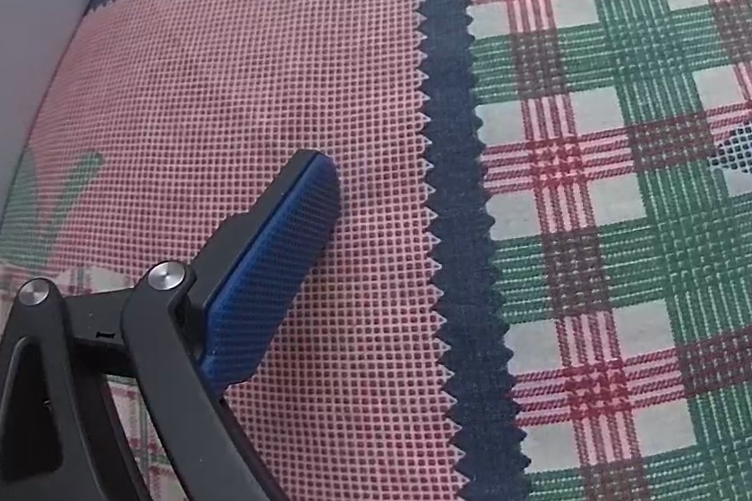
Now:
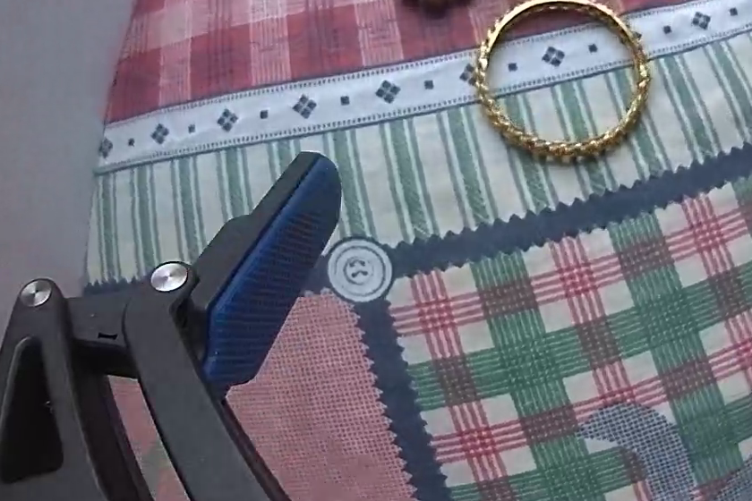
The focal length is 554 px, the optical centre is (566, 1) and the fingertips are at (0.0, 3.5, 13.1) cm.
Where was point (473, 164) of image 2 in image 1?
out of view
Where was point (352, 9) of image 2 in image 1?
out of view
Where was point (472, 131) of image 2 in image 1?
out of view
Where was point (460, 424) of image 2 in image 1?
[534, 129]
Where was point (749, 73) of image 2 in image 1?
out of view
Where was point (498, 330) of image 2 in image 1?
[605, 2]
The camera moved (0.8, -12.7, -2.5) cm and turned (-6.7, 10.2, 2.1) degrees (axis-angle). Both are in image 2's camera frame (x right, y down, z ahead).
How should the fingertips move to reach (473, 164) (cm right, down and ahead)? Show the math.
Match in image 1: out of view, so can't triangulate
Depth ≈ 19.1 cm
Right of the camera ≈ -3.4 cm
Down from the camera ≈ 5.8 cm
Offset = (right, down, depth) − fingertips = (-3.4, 5.8, 19.1) − (0.0, 3.5, 13.1) = (-3.4, 2.3, 6.0) cm
Between the fingers? no
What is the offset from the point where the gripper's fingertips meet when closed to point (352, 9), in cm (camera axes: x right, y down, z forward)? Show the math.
Match in image 1: out of view, so can't triangulate
Depth ≈ 21.4 cm
Right of the camera ≈ -8.7 cm
Down from the camera ≈ 0.3 cm
Offset = (right, down, depth) − fingertips = (-8.7, 0.3, 21.4) − (0.0, 3.5, 13.1) = (-8.7, -3.2, 8.3) cm
Between the fingers? no
